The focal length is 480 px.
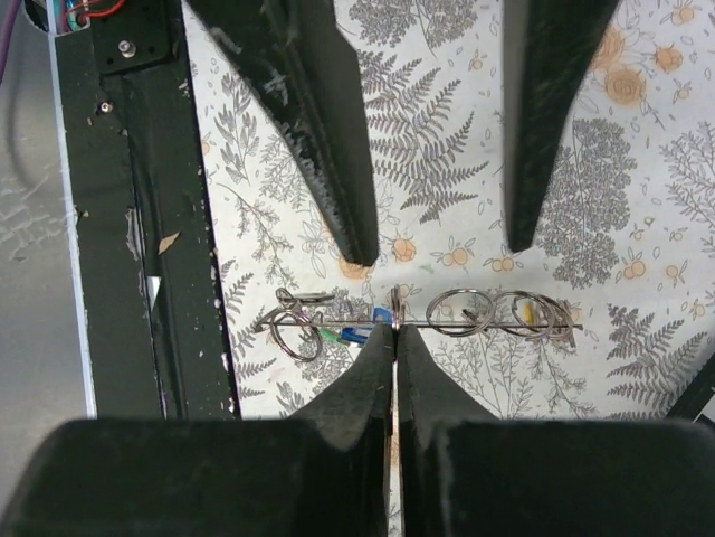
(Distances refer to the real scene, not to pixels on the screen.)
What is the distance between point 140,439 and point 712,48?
0.461 metres

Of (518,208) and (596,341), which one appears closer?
(518,208)

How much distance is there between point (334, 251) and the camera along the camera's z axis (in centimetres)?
39.3

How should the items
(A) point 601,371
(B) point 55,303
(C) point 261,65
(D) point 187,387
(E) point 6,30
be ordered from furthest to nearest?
(E) point 6,30 → (B) point 55,303 → (D) point 187,387 → (A) point 601,371 → (C) point 261,65

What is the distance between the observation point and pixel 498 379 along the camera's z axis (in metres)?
0.356

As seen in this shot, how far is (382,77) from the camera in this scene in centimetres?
40.0

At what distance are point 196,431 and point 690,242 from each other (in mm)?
398

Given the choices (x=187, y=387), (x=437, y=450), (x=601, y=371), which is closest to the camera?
(x=437, y=450)

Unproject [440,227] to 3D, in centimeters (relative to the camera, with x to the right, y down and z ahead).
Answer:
(6.6, -3.2, 37.7)

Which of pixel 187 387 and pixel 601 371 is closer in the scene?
pixel 601 371

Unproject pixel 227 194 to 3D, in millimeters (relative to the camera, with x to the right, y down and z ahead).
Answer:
(-108, -62, 418)

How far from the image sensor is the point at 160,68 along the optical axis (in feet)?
1.453

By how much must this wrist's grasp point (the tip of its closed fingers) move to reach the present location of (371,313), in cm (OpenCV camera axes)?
(0.0, 1.6, 23.3)

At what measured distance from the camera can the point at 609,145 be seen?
35.6 centimetres

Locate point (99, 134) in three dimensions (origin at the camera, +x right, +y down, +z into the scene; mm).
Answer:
(-226, -118, 446)

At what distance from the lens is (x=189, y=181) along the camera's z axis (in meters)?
0.426

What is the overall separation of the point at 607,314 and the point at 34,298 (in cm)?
47.8

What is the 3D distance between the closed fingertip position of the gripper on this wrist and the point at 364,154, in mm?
56

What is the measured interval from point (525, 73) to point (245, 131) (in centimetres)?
36.9

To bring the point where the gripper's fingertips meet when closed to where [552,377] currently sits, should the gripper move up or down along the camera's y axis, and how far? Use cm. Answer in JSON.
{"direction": "down", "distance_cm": 6.1}

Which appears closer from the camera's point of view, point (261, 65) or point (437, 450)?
point (437, 450)

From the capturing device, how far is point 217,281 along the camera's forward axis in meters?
0.413

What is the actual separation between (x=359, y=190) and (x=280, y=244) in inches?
11.71

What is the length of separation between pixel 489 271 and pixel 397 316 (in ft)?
0.261

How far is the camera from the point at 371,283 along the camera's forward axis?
1.260 feet

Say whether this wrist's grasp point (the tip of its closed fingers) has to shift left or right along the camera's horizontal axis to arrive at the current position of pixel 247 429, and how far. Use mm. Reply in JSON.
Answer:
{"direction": "left", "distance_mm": 20}

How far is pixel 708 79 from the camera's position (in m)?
0.345
